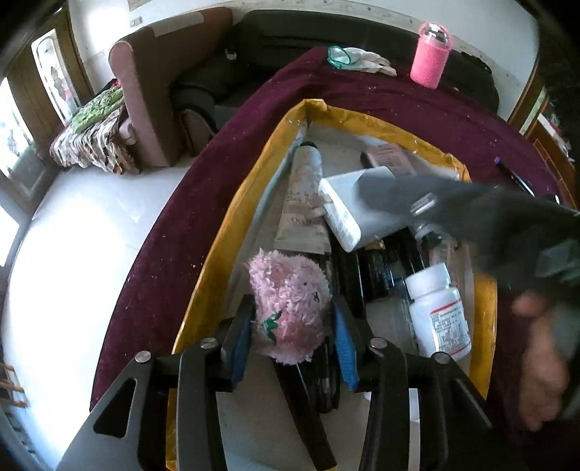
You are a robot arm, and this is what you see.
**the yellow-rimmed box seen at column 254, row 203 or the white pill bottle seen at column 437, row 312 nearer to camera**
The white pill bottle.

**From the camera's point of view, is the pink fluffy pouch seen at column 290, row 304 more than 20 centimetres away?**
No.

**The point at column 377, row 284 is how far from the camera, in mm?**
132 millimetres.

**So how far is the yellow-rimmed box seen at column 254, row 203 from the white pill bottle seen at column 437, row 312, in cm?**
13.0 centimetres.

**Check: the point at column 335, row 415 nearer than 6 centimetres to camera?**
No.

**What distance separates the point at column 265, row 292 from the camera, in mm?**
103 millimetres.

